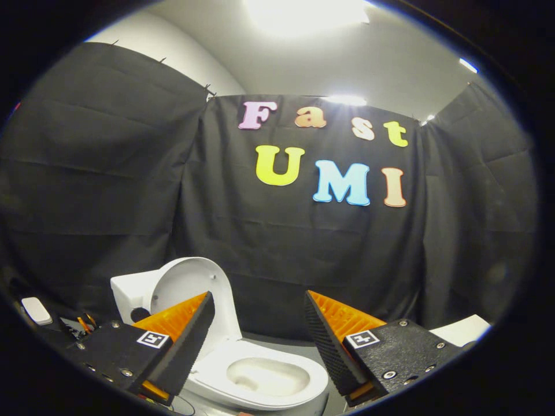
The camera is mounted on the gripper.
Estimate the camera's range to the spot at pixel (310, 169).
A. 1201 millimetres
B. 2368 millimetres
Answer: A
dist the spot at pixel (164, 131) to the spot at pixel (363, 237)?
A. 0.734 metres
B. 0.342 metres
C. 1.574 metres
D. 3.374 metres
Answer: C
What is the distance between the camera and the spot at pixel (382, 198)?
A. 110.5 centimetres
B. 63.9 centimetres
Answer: A
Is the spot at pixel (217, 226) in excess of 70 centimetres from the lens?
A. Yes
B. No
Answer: A
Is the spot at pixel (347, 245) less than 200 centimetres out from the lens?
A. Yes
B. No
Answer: A
